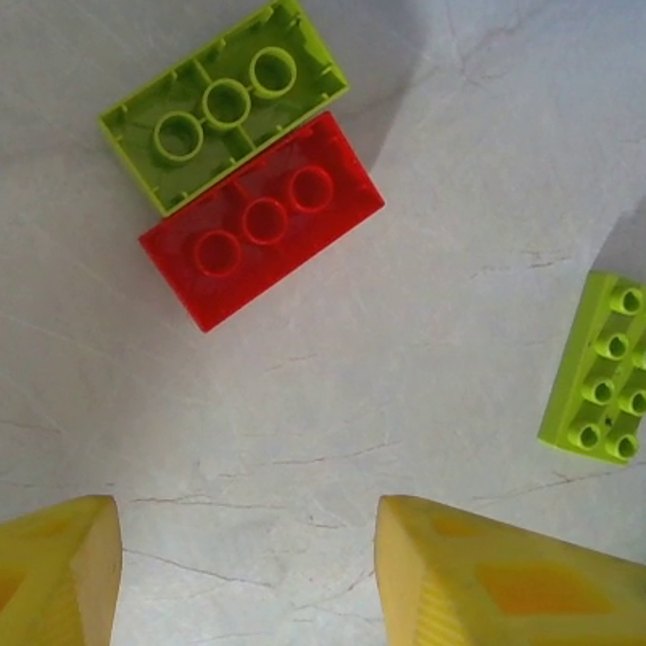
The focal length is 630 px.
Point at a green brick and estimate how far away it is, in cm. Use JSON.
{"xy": [216, 108], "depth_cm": 17.5}
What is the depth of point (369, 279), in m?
0.207
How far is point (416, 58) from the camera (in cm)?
20.4
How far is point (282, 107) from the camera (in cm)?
17.8
